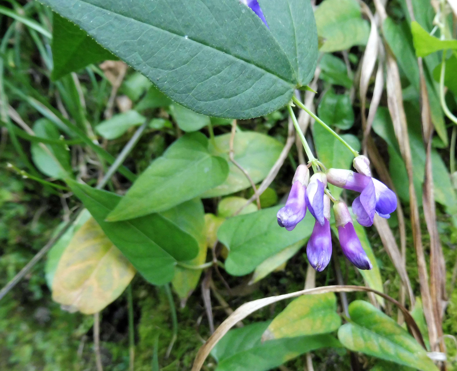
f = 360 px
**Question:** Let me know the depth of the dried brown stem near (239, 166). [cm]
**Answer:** Roughly 14.0 cm.

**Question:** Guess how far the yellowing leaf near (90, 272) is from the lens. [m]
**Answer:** Roughly 0.136 m.

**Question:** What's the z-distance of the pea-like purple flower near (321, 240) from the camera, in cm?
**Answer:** Roughly 9.4 cm.

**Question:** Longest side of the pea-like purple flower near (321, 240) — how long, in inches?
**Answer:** Roughly 0.8 in.

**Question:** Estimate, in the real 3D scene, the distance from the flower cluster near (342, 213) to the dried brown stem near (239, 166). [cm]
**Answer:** Roughly 5.1 cm.

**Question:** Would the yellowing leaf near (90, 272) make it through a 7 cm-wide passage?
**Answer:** Yes.

